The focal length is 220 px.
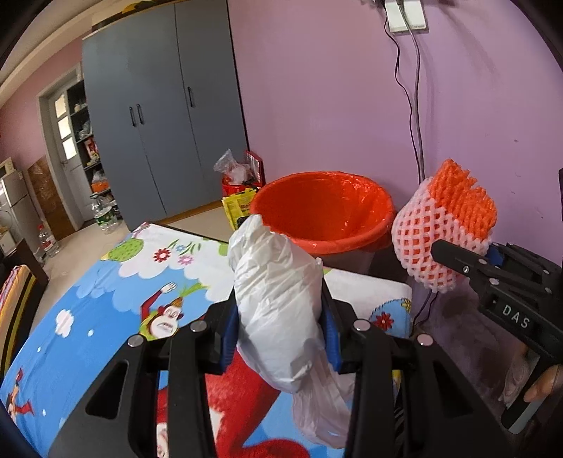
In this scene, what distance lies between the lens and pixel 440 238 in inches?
5.31

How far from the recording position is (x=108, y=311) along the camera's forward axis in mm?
253

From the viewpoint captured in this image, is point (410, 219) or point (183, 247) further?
point (183, 247)

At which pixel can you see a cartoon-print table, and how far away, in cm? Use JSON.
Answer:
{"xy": [106, 299], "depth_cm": 27.4}

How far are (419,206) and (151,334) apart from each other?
1.076 ft

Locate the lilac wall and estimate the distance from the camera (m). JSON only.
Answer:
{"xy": [317, 88], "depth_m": 0.550}

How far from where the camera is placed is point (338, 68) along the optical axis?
1.396ft

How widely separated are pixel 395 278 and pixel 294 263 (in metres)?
0.518

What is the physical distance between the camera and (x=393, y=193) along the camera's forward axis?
433 mm

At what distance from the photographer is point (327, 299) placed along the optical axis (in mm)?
94

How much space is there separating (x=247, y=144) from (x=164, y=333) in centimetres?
166.2

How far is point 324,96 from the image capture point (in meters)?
0.537

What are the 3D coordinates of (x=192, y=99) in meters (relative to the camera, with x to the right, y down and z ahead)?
(-0.651, -0.975, 1.293)

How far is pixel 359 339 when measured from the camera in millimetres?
71

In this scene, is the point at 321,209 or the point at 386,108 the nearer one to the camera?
the point at 386,108

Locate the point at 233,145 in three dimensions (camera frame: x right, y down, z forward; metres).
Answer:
(-0.374, -0.688, 1.611)

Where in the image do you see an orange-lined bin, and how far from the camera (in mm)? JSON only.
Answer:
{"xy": [326, 211], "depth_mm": 517}

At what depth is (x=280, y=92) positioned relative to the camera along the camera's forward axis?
31.03 inches

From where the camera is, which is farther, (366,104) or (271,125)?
(271,125)

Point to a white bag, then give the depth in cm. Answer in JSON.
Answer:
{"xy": [278, 292], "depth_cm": 8.4}

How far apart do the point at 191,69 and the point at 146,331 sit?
1.684 metres
